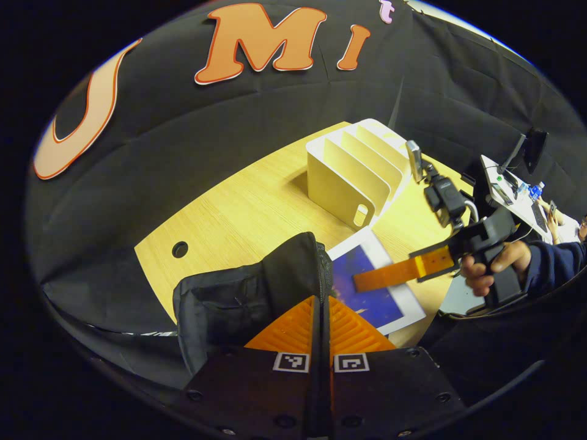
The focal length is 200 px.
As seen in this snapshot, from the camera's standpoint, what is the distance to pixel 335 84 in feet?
1.796

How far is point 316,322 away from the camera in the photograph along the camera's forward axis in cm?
9.9

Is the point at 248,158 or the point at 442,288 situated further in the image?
the point at 248,158

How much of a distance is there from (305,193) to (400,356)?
1.845 feet

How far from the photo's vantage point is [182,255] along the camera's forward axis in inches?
18.30

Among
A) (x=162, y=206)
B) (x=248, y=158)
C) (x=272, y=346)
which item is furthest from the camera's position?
(x=248, y=158)

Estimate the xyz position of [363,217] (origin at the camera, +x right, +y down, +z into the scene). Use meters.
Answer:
(0.182, -0.007, 0.485)

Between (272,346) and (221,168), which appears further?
(221,168)

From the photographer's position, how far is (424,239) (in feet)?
1.605

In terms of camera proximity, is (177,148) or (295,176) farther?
(295,176)

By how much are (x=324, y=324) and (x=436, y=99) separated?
124.3cm

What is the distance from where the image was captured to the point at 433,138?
3.153 feet

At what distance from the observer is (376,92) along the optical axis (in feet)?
2.131

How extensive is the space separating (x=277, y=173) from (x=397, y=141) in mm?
435

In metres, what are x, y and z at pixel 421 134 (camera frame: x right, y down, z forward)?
(0.813, -0.648, 0.959)

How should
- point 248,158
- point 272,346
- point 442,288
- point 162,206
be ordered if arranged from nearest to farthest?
point 272,346 → point 442,288 → point 162,206 → point 248,158

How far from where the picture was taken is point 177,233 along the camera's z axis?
0.508 meters

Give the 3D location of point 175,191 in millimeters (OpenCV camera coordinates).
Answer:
(-349, -95, 493)

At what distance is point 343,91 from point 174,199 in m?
0.745

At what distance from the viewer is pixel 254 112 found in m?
0.485

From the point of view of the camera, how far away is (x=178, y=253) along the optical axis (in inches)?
18.48

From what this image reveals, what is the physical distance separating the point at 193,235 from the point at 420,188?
0.791 metres

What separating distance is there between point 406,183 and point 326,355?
704mm
